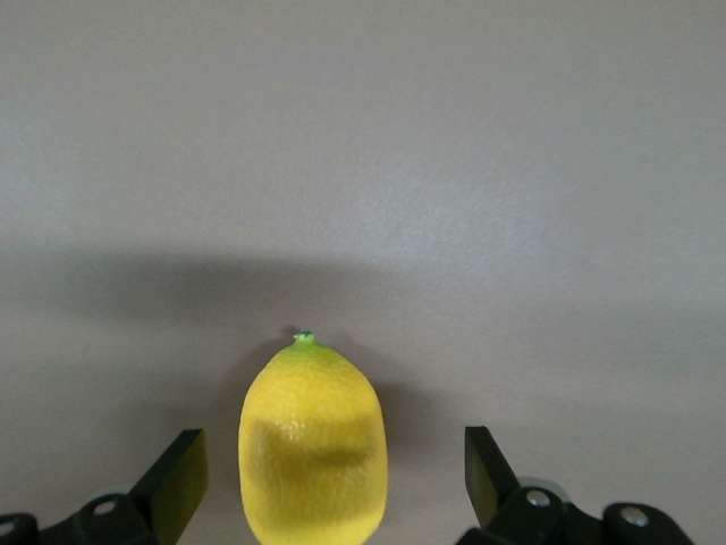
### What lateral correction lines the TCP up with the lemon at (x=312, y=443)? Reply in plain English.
I'd say 0.8 centimeters to the left.

